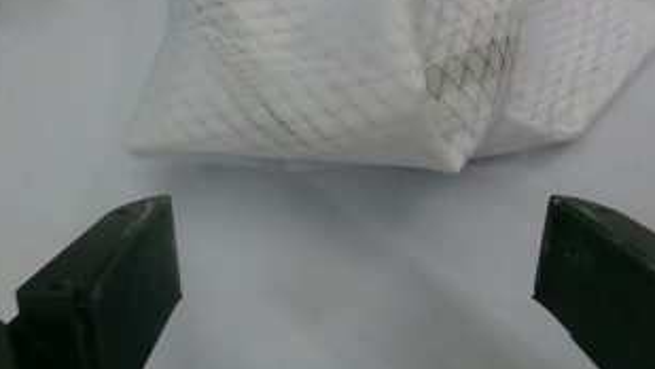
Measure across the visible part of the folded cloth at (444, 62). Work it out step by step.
True size ≈ 17.6 cm
Edges: (155, 62), (641, 62)
Size in pixels = 641 - 155 = 486 px
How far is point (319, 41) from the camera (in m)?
0.129
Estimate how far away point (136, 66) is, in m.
0.208
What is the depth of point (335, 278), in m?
0.148
